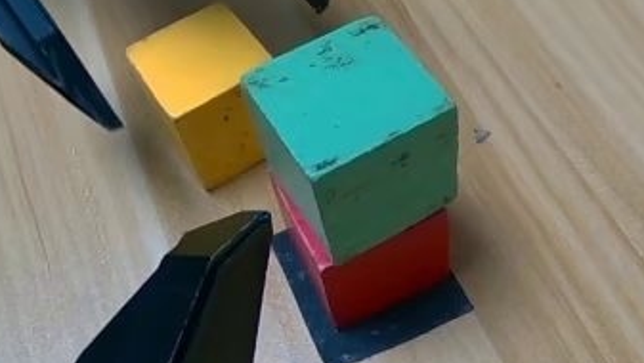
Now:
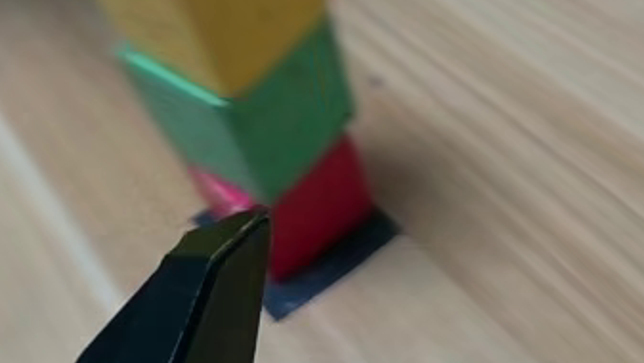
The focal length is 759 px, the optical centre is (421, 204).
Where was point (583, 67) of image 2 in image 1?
out of view
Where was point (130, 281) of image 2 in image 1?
hidden
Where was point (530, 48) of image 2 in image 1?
out of view
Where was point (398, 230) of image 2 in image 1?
[467, 304]
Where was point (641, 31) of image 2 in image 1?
out of view
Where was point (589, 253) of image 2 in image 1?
out of view
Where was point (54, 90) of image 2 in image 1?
hidden
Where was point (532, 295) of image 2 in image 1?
out of view
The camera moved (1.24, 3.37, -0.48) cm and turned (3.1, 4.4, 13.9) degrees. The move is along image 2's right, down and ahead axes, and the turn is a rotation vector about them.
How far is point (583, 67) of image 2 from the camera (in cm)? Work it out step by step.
In image 1: out of view, so can't triangulate
Estimated depth ≈ 27.4 cm
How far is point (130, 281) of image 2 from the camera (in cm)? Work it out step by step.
In image 1: hidden, so can't triangulate
Estimated depth ≈ 24.2 cm
